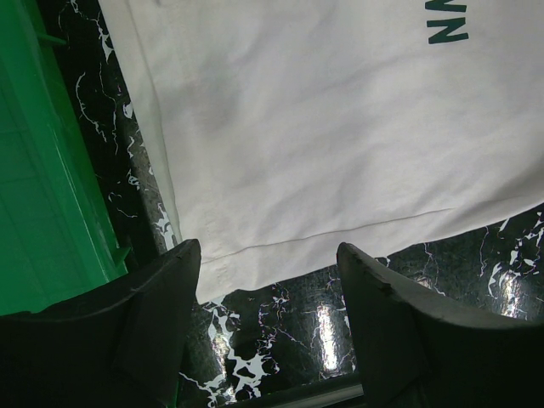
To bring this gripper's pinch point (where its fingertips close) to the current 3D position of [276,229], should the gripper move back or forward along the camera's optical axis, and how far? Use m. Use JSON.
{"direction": "forward", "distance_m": 0.090}

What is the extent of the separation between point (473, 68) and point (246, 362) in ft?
0.935

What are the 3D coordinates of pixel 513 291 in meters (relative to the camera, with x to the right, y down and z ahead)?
(0.225, 0.079, 0.307)

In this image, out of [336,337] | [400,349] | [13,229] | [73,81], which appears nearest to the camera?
[400,349]

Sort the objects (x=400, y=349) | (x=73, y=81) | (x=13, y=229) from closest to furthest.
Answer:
1. (x=400, y=349)
2. (x=73, y=81)
3. (x=13, y=229)

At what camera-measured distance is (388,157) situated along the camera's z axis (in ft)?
0.772

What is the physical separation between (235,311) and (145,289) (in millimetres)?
185

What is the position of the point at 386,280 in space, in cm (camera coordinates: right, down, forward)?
(3.4, 2.2, 9.9)

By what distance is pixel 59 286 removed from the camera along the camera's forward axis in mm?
229

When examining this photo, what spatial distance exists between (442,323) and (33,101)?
0.166 metres

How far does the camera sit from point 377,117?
225mm

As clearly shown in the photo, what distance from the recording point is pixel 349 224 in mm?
247

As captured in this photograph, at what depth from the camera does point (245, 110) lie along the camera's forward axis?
8.24 inches

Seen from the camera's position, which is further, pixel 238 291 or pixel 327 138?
pixel 238 291

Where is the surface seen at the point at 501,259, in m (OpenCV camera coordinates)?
(0.202, 0.047, 0.291)

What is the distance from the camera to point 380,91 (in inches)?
8.63

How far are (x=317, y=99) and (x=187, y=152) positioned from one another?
0.297 feet

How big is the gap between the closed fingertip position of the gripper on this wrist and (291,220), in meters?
0.091

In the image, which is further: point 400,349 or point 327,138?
point 327,138

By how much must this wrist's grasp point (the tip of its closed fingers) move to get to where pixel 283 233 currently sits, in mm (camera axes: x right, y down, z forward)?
(9, 0, 92)

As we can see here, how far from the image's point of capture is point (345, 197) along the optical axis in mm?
240

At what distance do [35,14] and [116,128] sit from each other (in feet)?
0.217

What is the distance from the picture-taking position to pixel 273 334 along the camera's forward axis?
27.7cm

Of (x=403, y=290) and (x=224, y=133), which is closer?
(x=403, y=290)

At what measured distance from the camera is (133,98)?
0.196 metres

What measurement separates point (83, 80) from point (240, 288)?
0.168 m

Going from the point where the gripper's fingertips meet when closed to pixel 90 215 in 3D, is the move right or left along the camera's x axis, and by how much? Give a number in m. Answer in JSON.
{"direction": "left", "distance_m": 0.088}
